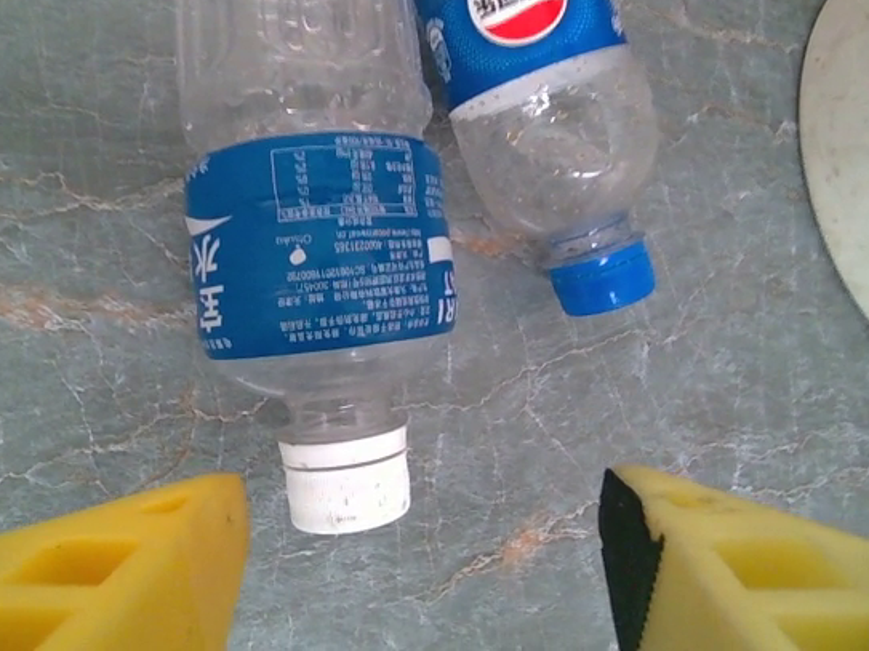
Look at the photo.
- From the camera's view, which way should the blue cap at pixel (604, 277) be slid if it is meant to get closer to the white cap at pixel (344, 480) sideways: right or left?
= left
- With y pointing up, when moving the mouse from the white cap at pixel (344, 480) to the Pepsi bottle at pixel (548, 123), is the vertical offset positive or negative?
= positive
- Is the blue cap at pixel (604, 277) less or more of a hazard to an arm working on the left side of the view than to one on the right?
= less
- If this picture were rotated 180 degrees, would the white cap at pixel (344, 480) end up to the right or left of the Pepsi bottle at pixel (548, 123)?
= right
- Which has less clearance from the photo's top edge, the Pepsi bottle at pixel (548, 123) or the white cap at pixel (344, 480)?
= the Pepsi bottle
